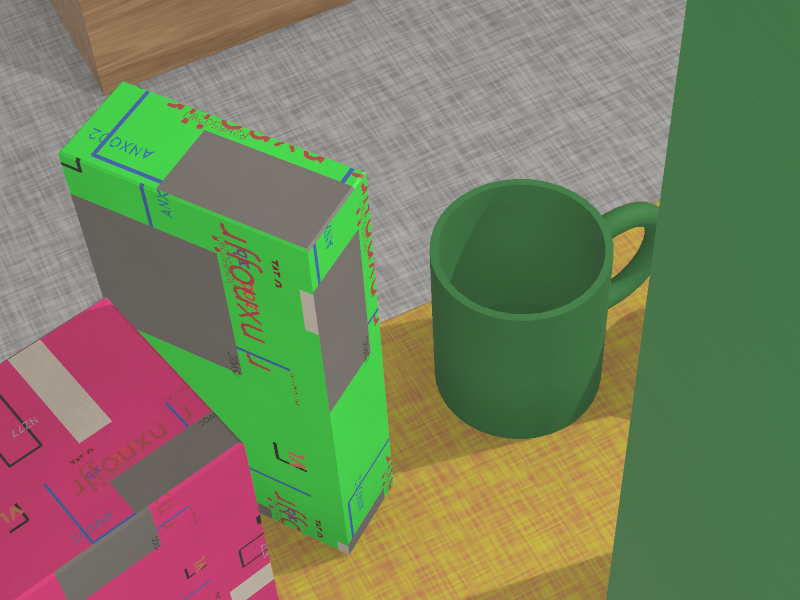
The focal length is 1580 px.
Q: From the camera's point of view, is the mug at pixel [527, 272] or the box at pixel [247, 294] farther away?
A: Probably the mug.
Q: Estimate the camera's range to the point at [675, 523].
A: Looks like 458 mm.
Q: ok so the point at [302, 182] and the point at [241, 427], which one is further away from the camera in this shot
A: The point at [241, 427] lies farther out.
